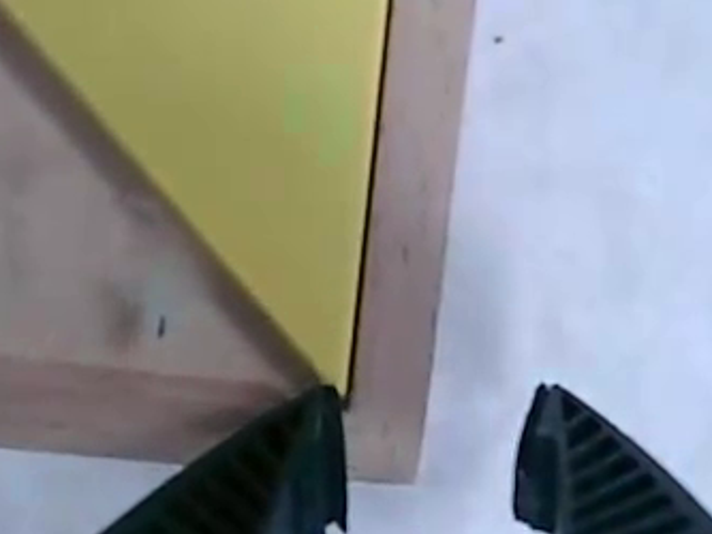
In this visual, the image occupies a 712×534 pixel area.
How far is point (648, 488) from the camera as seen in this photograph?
0.340ft

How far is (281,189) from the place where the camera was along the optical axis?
116mm

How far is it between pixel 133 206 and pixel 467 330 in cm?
4.5

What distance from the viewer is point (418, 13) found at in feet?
0.365

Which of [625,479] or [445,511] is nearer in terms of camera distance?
[625,479]

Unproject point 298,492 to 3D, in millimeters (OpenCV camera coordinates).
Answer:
(-7, 26, 110)

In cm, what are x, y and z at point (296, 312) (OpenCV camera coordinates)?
(-0.7, 0.6, 11.9)

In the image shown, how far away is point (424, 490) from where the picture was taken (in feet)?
0.425

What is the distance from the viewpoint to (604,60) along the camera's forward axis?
118 mm

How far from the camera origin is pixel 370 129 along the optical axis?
0.374ft

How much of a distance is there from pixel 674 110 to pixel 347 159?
0.136 feet

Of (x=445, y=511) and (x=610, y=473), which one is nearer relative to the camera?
(x=610, y=473)

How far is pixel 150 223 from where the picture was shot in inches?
4.78

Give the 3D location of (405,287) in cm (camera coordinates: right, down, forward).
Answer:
(0.6, 0.2, 11.8)

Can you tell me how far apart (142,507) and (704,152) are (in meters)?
0.079

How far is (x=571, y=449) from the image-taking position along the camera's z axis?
0.111 metres

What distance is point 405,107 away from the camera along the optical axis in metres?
0.113

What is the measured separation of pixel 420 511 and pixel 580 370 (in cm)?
2.9
